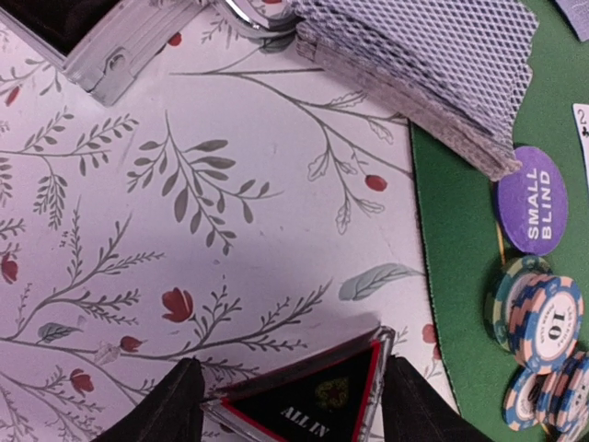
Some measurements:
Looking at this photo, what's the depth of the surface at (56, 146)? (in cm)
10.0 centimeters
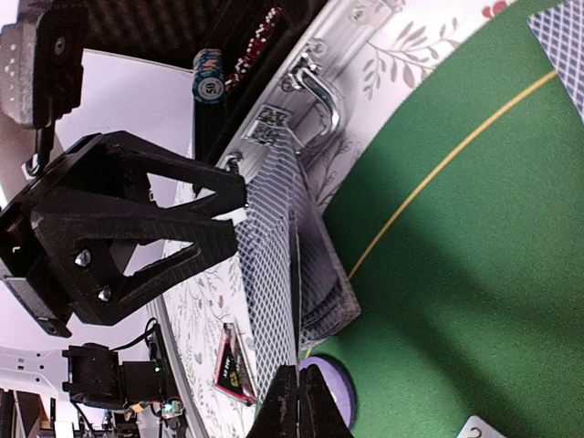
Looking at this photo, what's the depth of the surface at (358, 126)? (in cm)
15.1 centimeters
